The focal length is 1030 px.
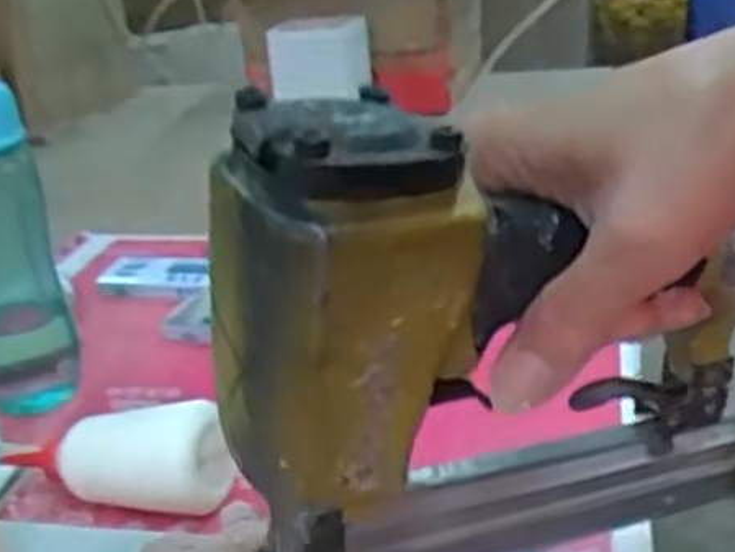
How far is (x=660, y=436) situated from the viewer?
1.204 feet

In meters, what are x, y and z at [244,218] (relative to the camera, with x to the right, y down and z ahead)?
(-0.030, -0.014, 0.251)

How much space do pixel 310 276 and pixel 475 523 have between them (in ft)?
0.438

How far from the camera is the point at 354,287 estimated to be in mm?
243

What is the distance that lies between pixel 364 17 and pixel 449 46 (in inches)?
5.21

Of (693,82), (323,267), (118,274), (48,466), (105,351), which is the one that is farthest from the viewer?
(118,274)

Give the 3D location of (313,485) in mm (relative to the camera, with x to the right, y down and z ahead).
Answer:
(-14, 55, 268)

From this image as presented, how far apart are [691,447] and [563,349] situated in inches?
4.76

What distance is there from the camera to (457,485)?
0.328 m

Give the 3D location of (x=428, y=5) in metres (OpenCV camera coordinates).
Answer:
(0.083, -0.372, 1.419)

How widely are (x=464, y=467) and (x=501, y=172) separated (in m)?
0.098

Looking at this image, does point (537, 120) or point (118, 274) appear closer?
point (537, 120)

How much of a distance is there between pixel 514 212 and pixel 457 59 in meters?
1.219

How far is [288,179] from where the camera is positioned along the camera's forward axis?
0.236 m

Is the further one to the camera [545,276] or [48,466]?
[48,466]

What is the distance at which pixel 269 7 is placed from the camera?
1.509m

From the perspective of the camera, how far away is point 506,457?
0.338 metres

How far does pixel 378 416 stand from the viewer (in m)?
0.264

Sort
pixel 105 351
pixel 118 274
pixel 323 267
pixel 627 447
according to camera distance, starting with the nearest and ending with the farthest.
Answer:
pixel 323 267 < pixel 627 447 < pixel 105 351 < pixel 118 274

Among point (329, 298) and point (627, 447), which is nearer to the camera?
point (329, 298)

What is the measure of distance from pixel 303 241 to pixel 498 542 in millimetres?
155

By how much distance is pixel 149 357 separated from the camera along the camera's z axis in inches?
32.53

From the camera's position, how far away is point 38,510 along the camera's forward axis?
646 millimetres
